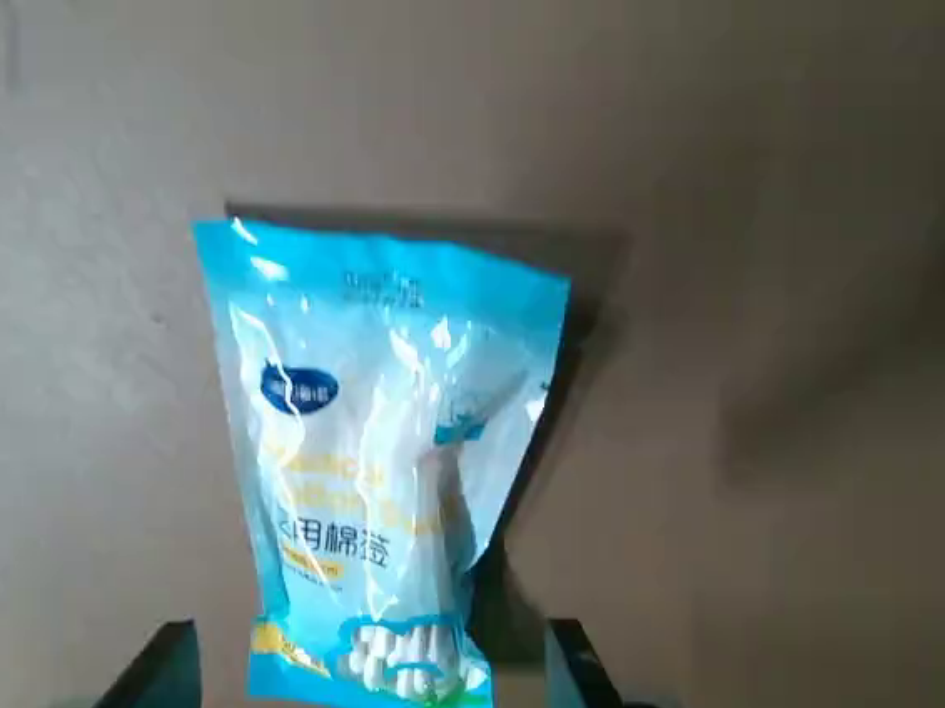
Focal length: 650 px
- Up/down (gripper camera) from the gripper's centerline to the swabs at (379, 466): up
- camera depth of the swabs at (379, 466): 18.1 cm
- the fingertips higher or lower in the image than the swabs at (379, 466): lower
